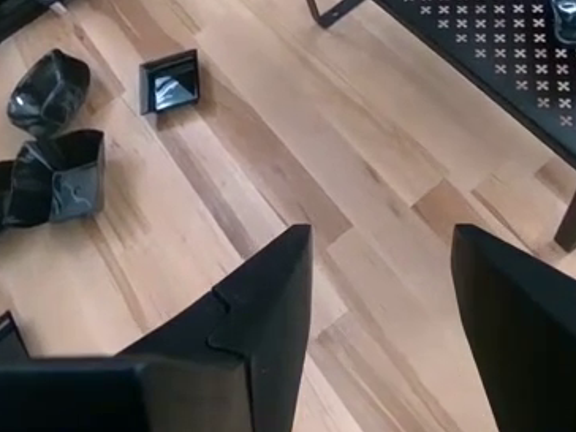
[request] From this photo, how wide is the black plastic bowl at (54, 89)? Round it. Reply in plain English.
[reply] About 0.09 meters, judging by the image.
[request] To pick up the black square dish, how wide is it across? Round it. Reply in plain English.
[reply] The black square dish: about 0.06 meters.
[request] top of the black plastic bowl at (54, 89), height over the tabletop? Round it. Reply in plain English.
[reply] Its top is 0.03 meters up.
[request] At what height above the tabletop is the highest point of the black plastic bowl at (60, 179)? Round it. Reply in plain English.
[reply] It reaches 0.03 meters.
